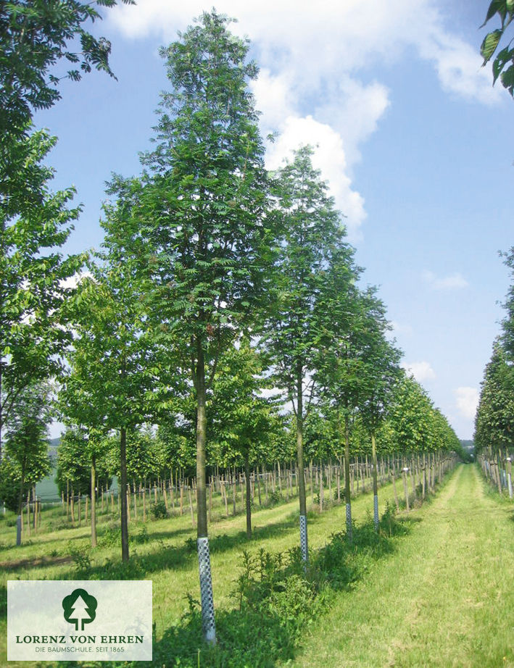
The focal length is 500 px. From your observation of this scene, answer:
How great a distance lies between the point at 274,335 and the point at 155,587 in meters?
6.75

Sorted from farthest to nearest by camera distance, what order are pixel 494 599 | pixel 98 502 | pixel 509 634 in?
pixel 98 502
pixel 494 599
pixel 509 634

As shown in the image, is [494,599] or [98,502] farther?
[98,502]

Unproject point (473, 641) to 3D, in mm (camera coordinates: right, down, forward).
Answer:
(3343, 4762, 7758)

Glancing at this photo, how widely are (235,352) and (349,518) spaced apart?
6.49 meters

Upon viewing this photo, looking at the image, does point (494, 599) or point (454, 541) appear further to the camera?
point (454, 541)

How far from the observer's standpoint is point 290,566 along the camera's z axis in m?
10.7

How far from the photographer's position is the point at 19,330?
34.0ft

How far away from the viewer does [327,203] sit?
1319 cm

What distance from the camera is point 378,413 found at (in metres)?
19.3

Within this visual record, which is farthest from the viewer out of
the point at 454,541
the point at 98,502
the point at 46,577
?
the point at 98,502

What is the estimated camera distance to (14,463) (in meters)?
29.9

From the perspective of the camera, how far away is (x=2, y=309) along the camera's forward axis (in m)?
10.2

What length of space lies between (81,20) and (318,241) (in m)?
8.49

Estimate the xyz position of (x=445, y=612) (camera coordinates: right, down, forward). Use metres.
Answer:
(3.46, 5.12, 9.21)

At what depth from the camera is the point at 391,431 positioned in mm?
33312

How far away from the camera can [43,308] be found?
1123 cm

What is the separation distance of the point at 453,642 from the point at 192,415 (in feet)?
36.5

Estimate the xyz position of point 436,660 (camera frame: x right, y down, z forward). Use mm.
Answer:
(2559, 4667, 7164)

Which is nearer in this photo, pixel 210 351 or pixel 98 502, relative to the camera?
pixel 210 351

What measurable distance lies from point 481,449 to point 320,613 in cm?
6735

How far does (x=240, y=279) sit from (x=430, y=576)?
28.8ft

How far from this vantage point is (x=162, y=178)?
318 inches
